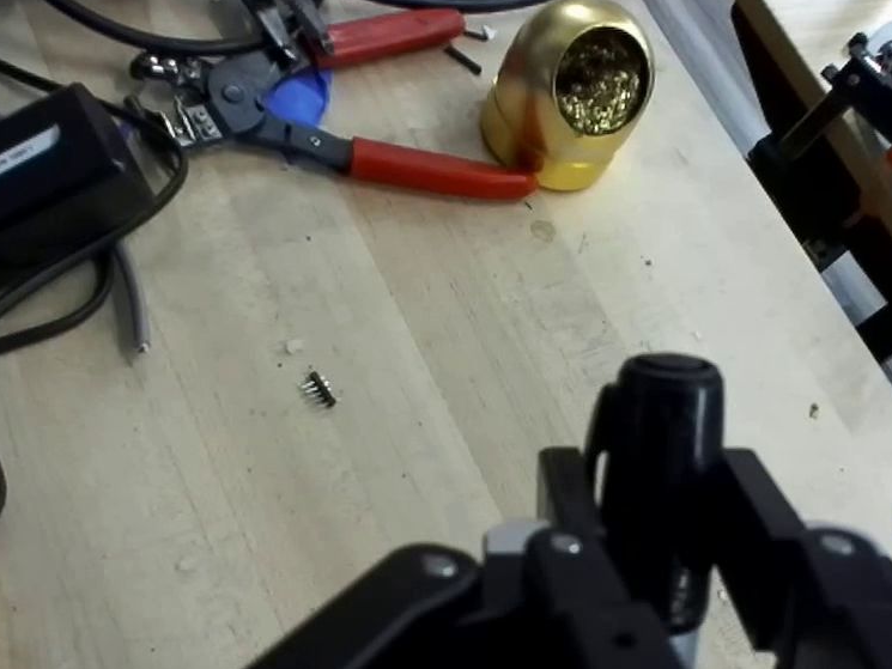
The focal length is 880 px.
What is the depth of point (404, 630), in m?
0.11
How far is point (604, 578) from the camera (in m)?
0.12
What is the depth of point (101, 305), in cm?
31.6
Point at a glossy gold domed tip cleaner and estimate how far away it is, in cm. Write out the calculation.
Location: (569, 95)
Endpoints: (507, 53), (632, 126)
Size in the image = √((632 − 507)² + (126 − 53)²) = 145 px
True size ≈ 6.3 cm
Distance from the camera = focal length × true size ÷ size in the image = 880 × 6.3 ÷ 145 = 38.2 cm
